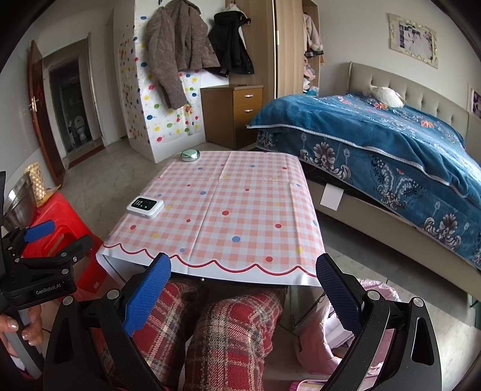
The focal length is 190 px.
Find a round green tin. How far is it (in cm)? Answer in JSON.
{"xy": [190, 155], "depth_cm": 59.2}
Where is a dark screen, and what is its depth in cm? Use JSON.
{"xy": [145, 207], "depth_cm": 39.1}
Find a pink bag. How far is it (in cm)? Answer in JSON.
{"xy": [317, 346], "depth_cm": 30.6}
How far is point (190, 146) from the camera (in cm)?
175.4
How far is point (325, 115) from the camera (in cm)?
56.3
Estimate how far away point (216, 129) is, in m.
1.685
